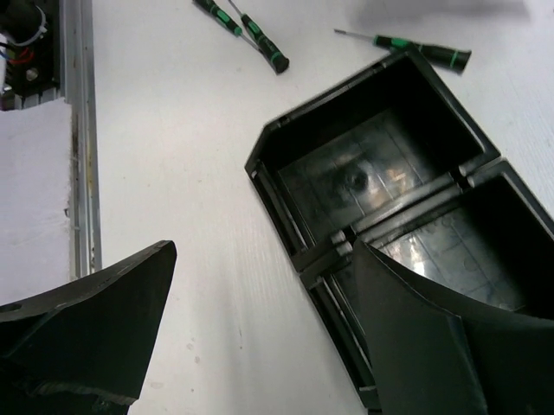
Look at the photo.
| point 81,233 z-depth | 410 mm |
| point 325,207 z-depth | 342 mm |
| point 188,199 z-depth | 384 mm |
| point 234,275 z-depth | 351 mm |
